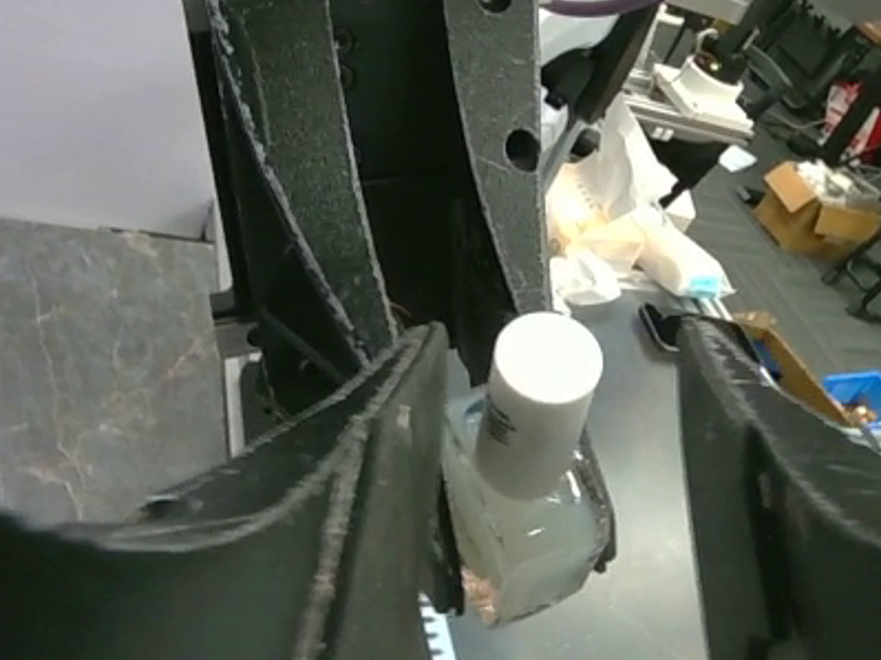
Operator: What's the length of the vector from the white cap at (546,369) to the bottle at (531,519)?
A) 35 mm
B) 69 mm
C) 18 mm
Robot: A
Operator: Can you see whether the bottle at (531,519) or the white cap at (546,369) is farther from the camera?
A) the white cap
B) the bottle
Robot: B
